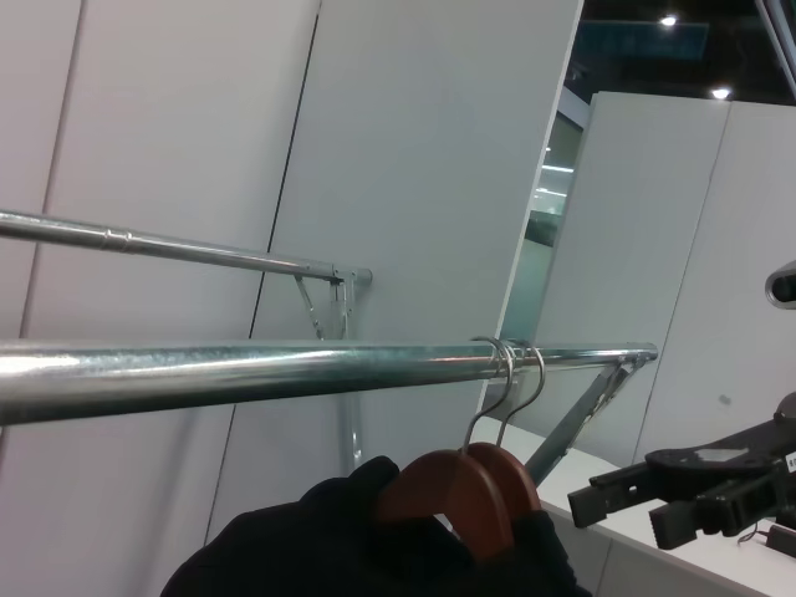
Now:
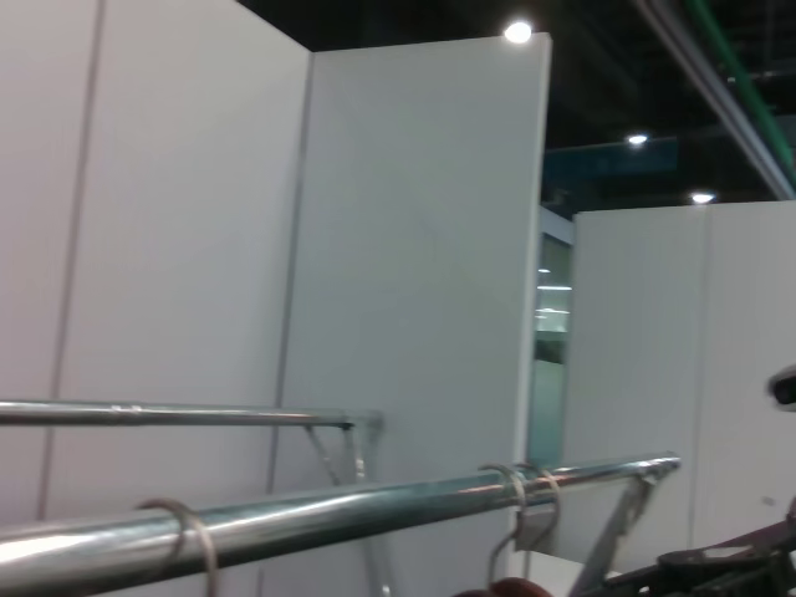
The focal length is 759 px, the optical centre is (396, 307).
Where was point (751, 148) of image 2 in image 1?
[782, 48]
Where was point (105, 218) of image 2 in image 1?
[106, 30]
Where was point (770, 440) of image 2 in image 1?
[742, 345]
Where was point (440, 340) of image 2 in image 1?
[440, 207]
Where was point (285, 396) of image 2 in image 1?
[276, 243]
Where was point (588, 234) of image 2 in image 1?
[602, 116]
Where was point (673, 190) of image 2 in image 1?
[694, 81]
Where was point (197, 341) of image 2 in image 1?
[192, 176]
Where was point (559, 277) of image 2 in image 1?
[562, 159]
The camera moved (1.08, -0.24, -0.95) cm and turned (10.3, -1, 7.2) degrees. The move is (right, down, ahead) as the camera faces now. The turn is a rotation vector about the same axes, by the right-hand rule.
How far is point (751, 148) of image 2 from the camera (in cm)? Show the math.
Same point in image 1: (782, 48)
Lens distortion: small
With the camera's turn undone = (782, 48) rotated by (-10.3, 1, -7.2) degrees = (754, 147)
Shift in x = 754 - 751 = 3 px, too small to triangulate
Estimated depth ≈ 418.8 cm
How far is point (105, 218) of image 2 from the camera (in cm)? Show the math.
Same point in image 1: (106, 30)
Lens distortion: small
With the camera's turn undone = (106, 30) rotated by (-10.3, 1, -7.2) degrees = (111, 213)
Shift in x = 111 - 105 = 6 px, too small to triangulate
Estimated depth ≈ 92.9 cm
